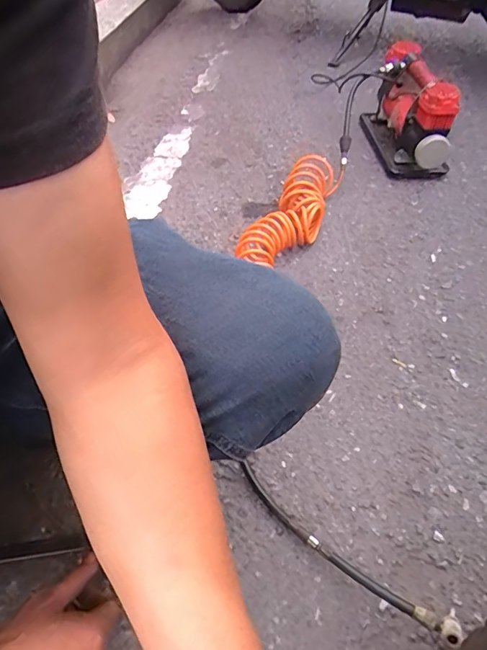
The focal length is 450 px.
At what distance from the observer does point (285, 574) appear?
0.488 meters

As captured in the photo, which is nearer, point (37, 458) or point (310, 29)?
point (37, 458)

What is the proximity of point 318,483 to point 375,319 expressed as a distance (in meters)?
0.290

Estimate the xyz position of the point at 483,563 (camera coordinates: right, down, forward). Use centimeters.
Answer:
(26.4, 26.3, 49.8)

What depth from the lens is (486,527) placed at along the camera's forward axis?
1.720 ft

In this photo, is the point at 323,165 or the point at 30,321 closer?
the point at 30,321

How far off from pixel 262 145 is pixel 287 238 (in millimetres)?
421

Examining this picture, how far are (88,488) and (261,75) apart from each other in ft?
4.609

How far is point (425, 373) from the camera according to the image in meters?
0.657

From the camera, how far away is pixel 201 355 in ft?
0.983

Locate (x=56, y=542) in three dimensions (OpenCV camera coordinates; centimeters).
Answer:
(-21.5, 25.0, 52.0)

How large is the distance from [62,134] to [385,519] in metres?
0.516

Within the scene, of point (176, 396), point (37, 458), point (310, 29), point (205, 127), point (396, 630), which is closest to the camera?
point (176, 396)

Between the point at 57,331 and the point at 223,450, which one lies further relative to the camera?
the point at 223,450

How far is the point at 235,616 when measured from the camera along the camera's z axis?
241 mm

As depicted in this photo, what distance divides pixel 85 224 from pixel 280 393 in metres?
0.163

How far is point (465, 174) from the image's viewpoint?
98.4cm

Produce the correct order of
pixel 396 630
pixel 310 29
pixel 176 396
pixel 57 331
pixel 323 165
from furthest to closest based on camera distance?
pixel 310 29, pixel 323 165, pixel 396 630, pixel 176 396, pixel 57 331

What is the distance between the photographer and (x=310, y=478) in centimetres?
55.7

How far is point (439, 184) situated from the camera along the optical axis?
0.950 m

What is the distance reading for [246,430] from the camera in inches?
12.50

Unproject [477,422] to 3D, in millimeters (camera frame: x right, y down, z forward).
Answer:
(313, 131, 605)

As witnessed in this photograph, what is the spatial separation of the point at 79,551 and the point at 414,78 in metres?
1.033
